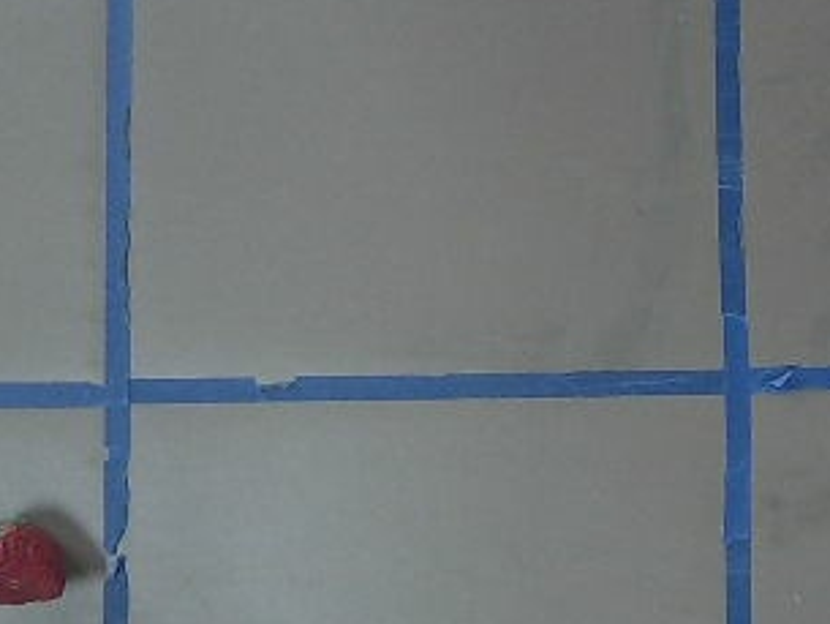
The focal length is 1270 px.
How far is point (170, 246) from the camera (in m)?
0.499
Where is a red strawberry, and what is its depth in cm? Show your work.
Location: (17, 562)
Edge pixels: (17, 521), (17, 603)
Size in pixels = 603 - 521 = 82 px
Real size ~ 3.0 cm
Distance = focal length * real size / size in pixels = 1270 * 3.0 / 82 = 46.5 cm
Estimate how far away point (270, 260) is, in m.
0.499
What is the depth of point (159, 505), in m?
0.495
